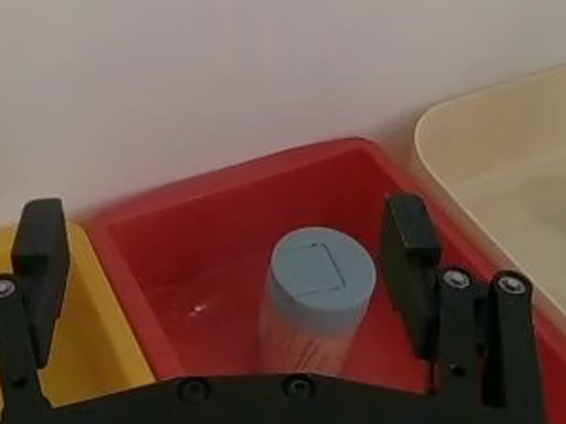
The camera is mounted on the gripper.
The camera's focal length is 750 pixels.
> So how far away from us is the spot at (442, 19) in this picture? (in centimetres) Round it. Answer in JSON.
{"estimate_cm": 43}
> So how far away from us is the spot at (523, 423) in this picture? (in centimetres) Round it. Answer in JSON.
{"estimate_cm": 12}
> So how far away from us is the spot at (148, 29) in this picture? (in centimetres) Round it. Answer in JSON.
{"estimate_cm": 33}
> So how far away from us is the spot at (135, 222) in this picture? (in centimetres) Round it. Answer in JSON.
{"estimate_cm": 38}
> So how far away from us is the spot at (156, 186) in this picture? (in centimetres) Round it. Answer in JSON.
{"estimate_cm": 40}
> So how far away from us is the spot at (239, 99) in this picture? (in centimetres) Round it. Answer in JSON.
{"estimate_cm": 39}
